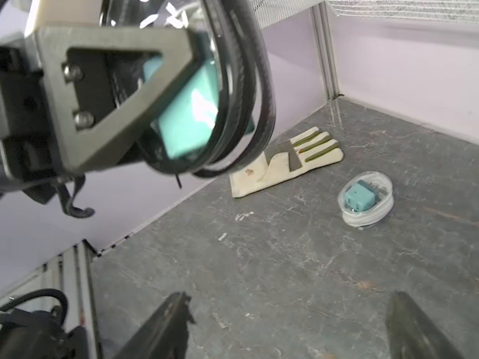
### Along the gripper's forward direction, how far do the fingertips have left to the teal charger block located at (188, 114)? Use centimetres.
5.7 centimetres.

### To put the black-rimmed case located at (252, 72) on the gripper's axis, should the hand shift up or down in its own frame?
Up.

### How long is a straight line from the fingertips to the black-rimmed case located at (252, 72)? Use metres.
0.083 metres.

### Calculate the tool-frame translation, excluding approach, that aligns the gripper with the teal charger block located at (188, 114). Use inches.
1.6 inches to the left; 1.5 inches up.

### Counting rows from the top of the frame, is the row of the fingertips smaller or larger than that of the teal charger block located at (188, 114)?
Larger.

